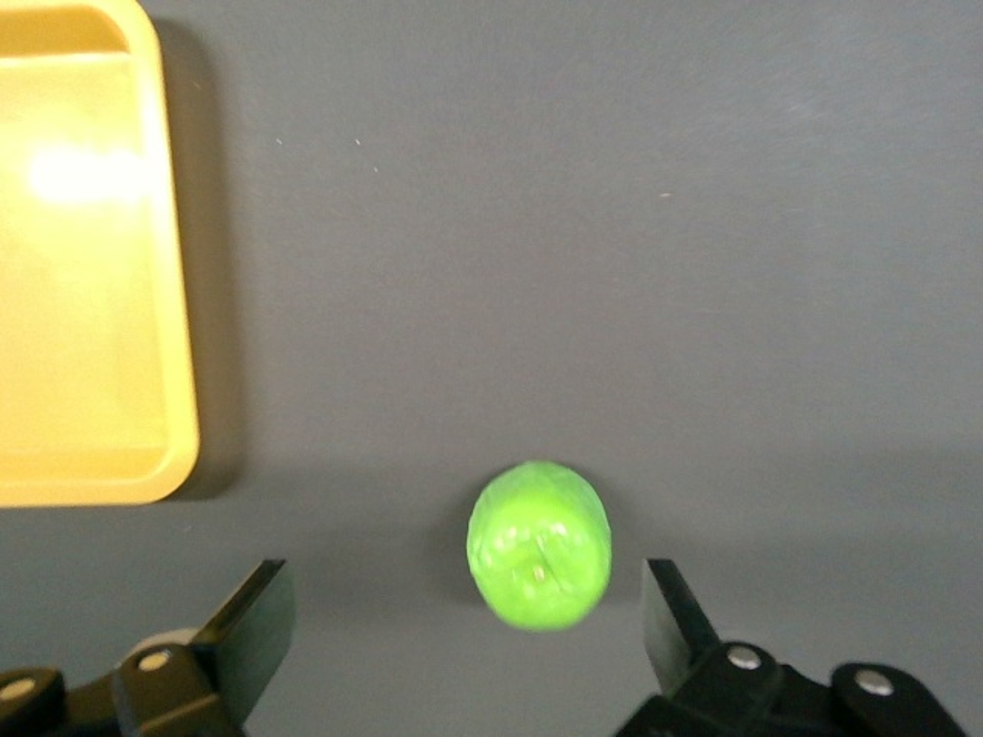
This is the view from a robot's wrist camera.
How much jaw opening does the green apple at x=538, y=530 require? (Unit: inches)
About 2.7 inches.

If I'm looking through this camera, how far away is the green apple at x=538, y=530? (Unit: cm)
Depth: 26.7 centimeters.

